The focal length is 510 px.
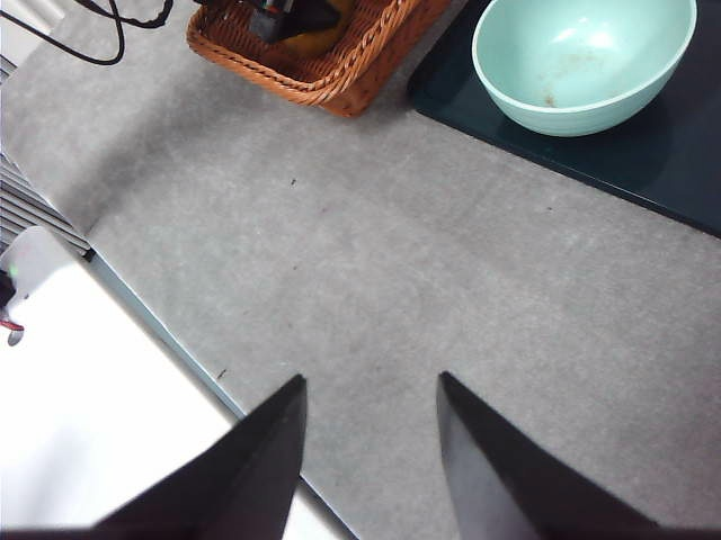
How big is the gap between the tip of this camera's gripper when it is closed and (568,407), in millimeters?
189

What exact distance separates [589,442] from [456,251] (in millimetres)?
134

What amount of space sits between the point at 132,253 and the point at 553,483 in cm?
43.3

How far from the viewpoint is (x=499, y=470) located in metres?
0.079

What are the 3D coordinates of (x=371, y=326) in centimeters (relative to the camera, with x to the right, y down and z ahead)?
(0.1, 3.8, 33.1)

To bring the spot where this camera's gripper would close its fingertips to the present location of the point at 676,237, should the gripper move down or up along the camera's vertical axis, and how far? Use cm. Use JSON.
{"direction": "up", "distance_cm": 4.7}

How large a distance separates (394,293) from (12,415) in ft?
1.103

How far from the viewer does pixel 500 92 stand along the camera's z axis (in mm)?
296

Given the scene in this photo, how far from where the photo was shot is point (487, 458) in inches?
3.25

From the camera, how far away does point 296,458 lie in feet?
0.356

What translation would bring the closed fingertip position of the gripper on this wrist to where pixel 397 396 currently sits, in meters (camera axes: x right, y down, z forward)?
(0.016, 0.048, 0.185)

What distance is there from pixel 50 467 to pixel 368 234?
0.974 feet

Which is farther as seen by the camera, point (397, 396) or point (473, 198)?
point (473, 198)

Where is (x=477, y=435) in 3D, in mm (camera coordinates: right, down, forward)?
(19, 30, 90)

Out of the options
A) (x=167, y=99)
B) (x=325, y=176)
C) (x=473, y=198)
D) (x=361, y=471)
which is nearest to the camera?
(x=361, y=471)

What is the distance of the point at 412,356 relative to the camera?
1.029ft

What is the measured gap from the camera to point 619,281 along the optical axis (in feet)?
0.945

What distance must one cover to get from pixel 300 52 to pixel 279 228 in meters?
0.148

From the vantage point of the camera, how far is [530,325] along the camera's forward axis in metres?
0.296

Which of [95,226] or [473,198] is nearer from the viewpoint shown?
[473,198]

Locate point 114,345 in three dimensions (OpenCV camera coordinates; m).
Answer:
(-0.203, 0.062, 0.406)

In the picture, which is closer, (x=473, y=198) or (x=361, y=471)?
(x=361, y=471)

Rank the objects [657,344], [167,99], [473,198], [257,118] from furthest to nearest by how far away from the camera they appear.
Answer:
1. [167,99]
2. [257,118]
3. [473,198]
4. [657,344]

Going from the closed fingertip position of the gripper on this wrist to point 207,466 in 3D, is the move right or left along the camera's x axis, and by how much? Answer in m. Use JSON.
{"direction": "left", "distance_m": 0.027}

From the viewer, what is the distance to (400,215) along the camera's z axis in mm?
356

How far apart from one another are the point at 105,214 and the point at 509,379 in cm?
38.8

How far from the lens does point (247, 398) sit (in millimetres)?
344
